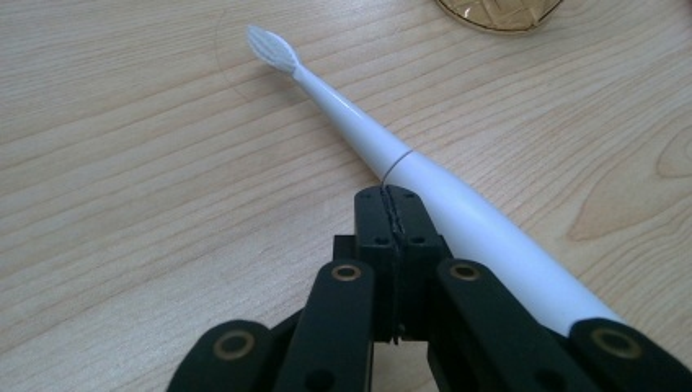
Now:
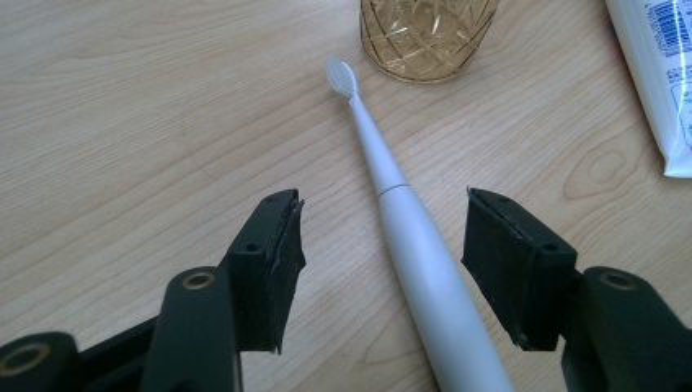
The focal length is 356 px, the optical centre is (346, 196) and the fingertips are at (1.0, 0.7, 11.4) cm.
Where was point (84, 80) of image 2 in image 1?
out of view
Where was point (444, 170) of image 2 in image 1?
[520, 126]
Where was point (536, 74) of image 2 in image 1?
[620, 42]
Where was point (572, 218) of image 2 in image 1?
[667, 197]
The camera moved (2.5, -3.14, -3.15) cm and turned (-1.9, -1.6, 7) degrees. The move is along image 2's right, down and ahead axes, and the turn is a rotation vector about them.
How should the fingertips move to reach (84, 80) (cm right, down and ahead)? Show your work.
Match in image 1: out of view, so can't triangulate
Depth by eye ≈ 20.4 cm
Right of the camera ≈ -15.2 cm
Down from the camera ≈ -6.7 cm
Offset = (right, down, depth) - fingertips = (-15.2, -6.7, 20.4) - (1.0, 0.7, 11.4) = (-16.2, -7.4, 9.0) cm
Is that point where the fingertips would close? no
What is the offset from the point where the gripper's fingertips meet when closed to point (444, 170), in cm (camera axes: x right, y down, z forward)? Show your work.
Match in image 1: (520, 126)
Lens distortion: small
With the camera's turn undone = (520, 126) rotated by (1.9, 1.6, -7) degrees = (523, 91)
Shift in x = 523 - 444 = 79 px
Pixels from centre = 523 - 346 = 177 px
Depth = (focal length · move right - pixels from centre · move ahead) / shift = (356 · 2.5 - 177 · (-3.15)) / 79 = (890 - (-557.55)) / 79 = 1447.55 / 79 = 18.3 cm
Right of the camera = (x - centre x) · depth / focal length = (444 - 346) · 18.3 / 356 = 5.0 cm
Down from the camera = (y - centre y) · depth / focal length = (170 - 196) · 18.3 / 356 = -1.3 cm
Offset = (right, down, depth) - fingertips = (5.0, -1.3, 18.3) - (1.0, 0.7, 11.4) = (4.0, -2.0, 6.9) cm
Is that point where the fingertips would close? no
